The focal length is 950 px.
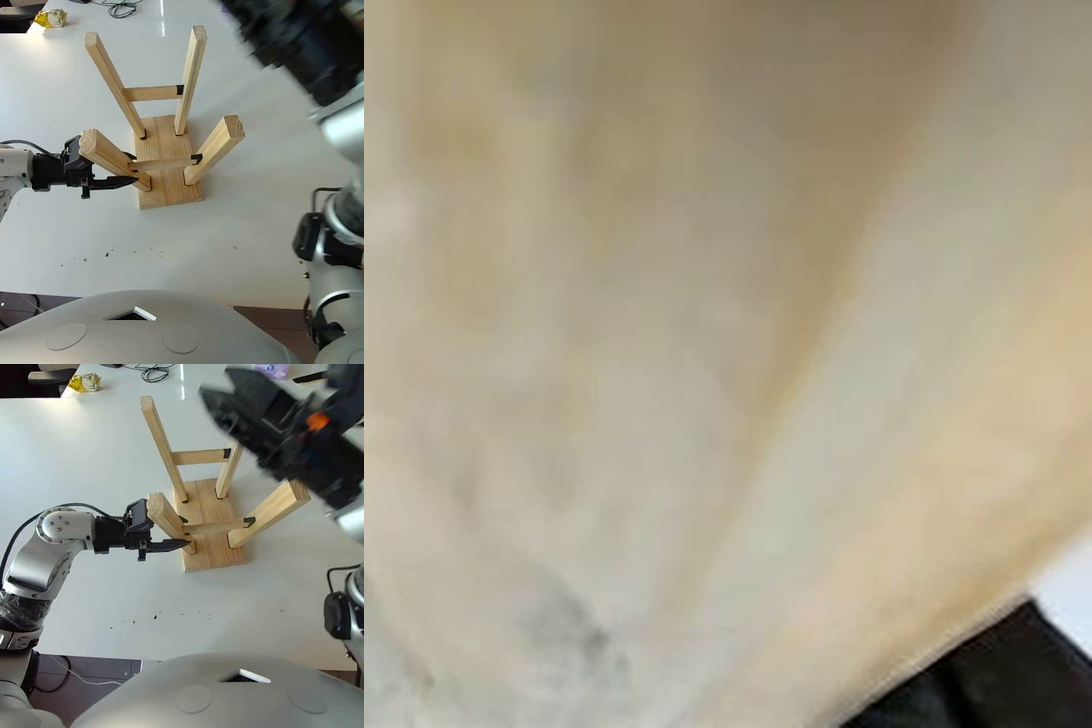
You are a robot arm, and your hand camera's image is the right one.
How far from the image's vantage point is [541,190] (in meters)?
0.043

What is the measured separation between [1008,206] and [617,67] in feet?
0.066

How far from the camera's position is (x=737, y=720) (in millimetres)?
69

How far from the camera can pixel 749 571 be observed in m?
0.059

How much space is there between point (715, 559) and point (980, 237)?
2.3 cm

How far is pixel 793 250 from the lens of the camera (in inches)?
1.86

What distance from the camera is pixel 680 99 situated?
0.140ft

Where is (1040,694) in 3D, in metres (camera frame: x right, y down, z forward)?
(0.019, 0.021, 0.064)

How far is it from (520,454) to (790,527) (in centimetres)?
1.7

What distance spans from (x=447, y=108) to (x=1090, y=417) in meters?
0.040

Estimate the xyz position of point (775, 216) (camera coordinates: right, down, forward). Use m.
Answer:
(0.002, -0.007, 0.046)

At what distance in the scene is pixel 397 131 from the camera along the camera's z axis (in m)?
0.041

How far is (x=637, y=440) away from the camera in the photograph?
0.051 metres

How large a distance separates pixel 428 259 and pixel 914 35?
0.077ft

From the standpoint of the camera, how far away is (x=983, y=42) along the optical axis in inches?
1.76

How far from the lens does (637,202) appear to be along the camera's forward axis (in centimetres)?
4.4

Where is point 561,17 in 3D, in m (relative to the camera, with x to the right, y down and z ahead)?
(-0.007, -0.014, 0.040)
